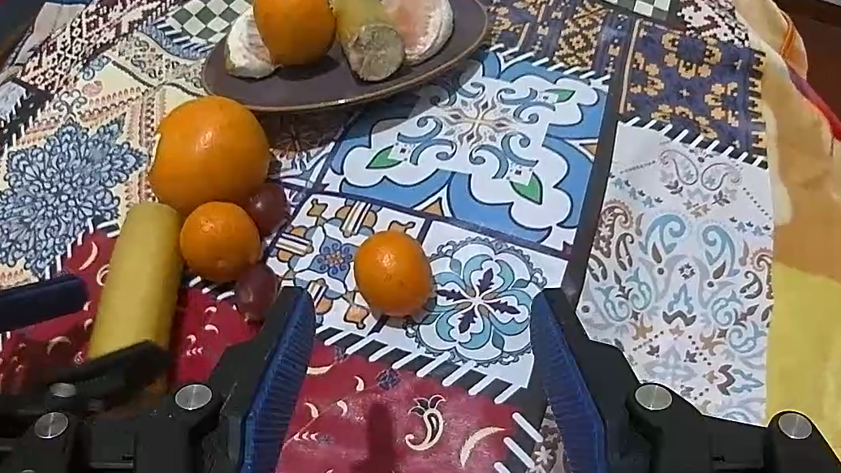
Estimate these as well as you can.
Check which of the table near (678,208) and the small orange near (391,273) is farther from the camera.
the table
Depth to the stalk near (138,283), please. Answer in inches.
7.3 inches
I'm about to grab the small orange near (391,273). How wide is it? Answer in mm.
29 millimetres
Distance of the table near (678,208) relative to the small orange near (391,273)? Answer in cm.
14.8 centimetres
